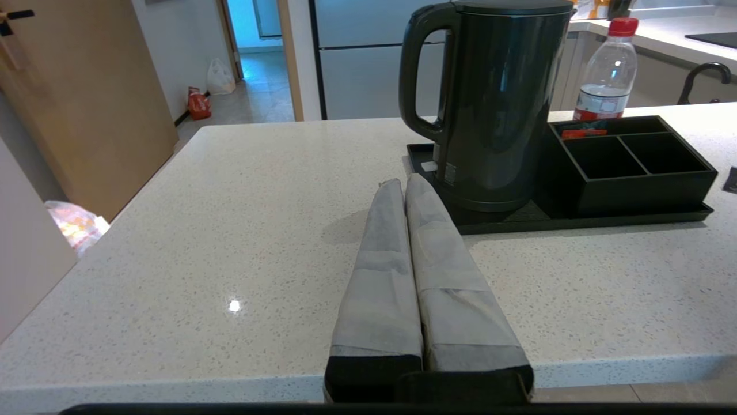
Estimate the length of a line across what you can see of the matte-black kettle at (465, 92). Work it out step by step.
True span ≈ 18.2 cm
Edge pixels: (399, 78), (548, 111)
Span in the image = √((548 − 399)² + (111 − 78)²) = 153 px
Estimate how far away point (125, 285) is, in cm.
42.0
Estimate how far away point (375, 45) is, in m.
1.83
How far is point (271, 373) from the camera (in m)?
0.32
